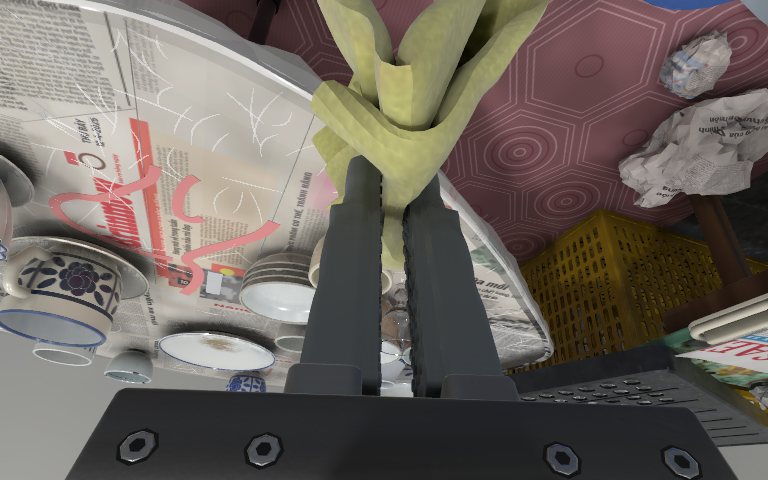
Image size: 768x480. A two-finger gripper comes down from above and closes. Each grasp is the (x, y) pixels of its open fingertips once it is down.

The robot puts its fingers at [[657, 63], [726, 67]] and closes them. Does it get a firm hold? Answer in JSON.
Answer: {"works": true}

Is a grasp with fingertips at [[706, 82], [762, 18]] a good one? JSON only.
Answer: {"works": false, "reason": "slips"}

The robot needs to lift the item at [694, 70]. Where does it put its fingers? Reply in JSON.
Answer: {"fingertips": [[655, 79], [735, 40]]}

